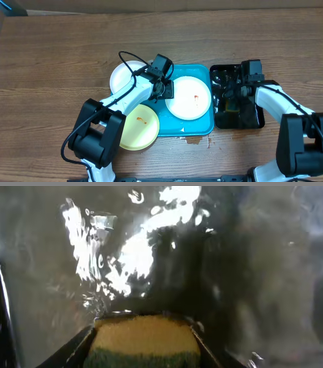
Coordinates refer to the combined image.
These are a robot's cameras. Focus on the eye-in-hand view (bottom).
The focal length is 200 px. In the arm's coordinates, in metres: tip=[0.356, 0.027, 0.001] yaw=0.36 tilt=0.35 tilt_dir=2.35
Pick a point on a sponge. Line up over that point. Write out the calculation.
Sponge: at (143, 352)
Where the gripper would land: (141, 336)
Error right in the image: about 0.005 m
Error up in the image: about 0.004 m
Image right, in the arm's axes = (cos(yaw), sin(yaw)) = (cos(0.36), sin(0.36)) = (0.936, 0.352)
Image up, in the arm's axes = (-sin(yaw), cos(yaw)) = (-0.352, 0.936)
Move = error right * image right + error up * image up = 0.005 * (0.936, 0.352) + 0.004 * (-0.352, 0.936) = (0.003, 0.006) m
New position = tip + move = (0.356, 0.027) + (0.003, 0.006) = (0.359, 0.033) m
Distance to move = sqrt(0.003^2 + 0.006^2) = 0.007 m
Lined up already (within 0.02 m)? 0.007 < 0.02, so yes
